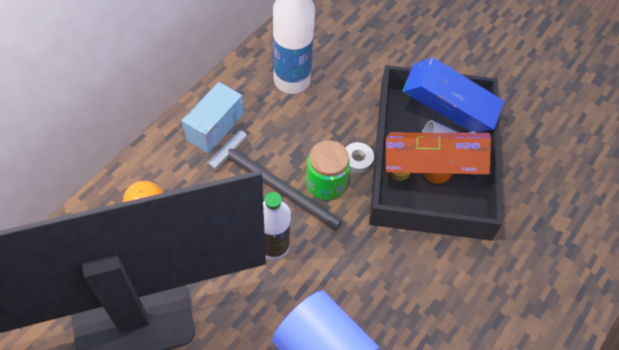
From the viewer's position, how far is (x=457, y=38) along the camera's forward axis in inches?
66.87

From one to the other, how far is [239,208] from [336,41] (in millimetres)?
761

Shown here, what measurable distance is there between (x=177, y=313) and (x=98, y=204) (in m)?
0.307

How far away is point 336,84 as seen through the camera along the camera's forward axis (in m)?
1.606

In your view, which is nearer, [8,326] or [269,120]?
[8,326]

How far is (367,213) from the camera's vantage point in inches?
56.15

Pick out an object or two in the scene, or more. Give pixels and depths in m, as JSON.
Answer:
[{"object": "jar", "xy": [328, 170], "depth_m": 1.349}, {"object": "box", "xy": [453, 95], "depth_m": 1.406}, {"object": "bottle", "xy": [276, 227], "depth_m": 1.243}]

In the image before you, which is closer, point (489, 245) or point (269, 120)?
point (489, 245)

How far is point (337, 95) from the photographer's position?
5.208 ft

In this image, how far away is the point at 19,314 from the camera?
3.721 ft

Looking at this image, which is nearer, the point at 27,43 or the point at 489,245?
the point at 489,245

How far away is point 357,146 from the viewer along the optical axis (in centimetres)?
149.2

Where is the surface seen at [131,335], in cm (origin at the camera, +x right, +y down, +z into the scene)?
(-33.6, 30.2, 126.0)

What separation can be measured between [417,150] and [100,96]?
0.972 m

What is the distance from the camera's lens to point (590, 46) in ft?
5.585

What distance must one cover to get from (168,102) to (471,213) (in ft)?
3.754

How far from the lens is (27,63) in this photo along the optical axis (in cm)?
157.0

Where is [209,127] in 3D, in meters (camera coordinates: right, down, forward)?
(-0.215, -0.103, 1.436)
